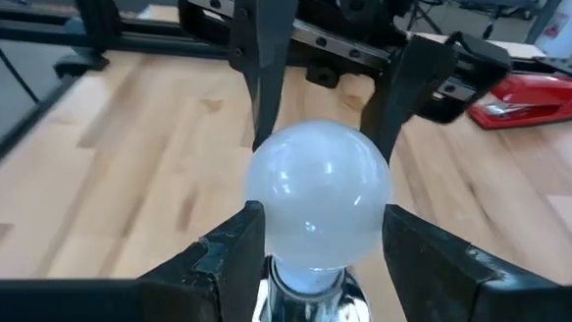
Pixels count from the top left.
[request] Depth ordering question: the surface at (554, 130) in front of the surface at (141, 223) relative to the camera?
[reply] No
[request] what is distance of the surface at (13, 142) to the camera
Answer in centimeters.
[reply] The camera is 28.3 centimeters from the surface at (13, 142).
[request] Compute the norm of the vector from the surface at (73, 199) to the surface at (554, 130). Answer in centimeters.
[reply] I get 54.8 centimeters.
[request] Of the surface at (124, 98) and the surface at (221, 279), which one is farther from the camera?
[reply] The surface at (124, 98) is the more distant one.
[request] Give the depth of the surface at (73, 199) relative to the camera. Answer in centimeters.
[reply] The depth is 25.0 centimeters.
